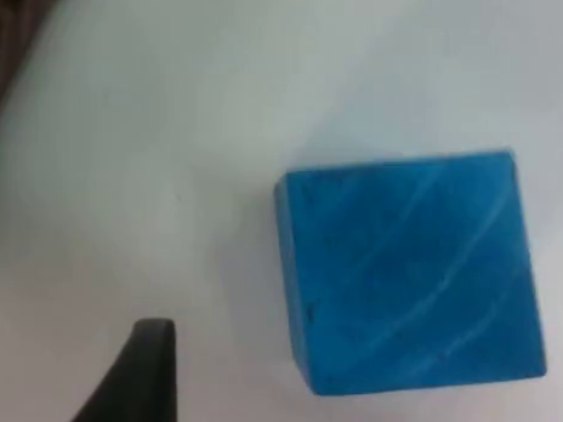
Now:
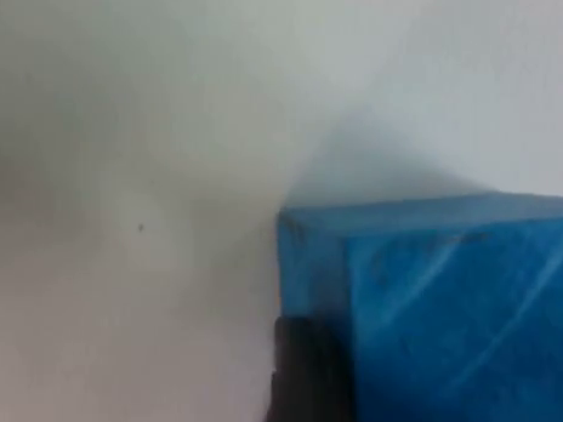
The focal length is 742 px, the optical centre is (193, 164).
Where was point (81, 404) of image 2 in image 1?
[135, 311]
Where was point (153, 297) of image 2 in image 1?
[185, 237]
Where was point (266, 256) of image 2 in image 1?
[265, 208]
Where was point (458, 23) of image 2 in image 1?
[403, 39]
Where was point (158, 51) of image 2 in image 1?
[187, 65]
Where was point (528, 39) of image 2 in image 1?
[458, 48]
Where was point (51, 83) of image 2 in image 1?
[114, 89]
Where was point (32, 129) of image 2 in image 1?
[101, 120]
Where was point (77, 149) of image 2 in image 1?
[131, 134]
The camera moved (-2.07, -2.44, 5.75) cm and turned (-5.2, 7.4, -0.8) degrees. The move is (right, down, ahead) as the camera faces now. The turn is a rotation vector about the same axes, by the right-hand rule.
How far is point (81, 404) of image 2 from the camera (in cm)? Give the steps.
Same point in image 1: (135, 311)
Lens distortion: small
Without the rotation = (135, 311) rotated by (5.2, -7.4, 0.8) degrees = (37, 243)
Disparity in y = 243 - 404 = -161 px
Pixels from centre = 243 - 164 = 79 px
Depth = (focal length * move down - pixels from centre * move ahead) / disparity = (742 * (-2.44) - 79 * 5.75) / (-161) = (-1810.48 - 454.25) / (-161) = -2264.73 / (-161) = 14.1 cm
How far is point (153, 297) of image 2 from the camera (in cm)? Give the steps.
Same point in image 1: (185, 237)
Lens distortion: small
Without the rotation = (185, 237) rotated by (5.2, -7.4, 0.8) degrees = (88, 169)
Disparity in y = 169 - 297 = -128 px
Pixels from centre = 169 - 164 = 5 px
Depth = (focal length * move down - pixels from centre * move ahead) / disparity = (742 * (-2.44) - 5 * 5.75) / (-128) = (-1810.48 - 28.75) / (-128) = -1839.23 / (-128) = 14.4 cm
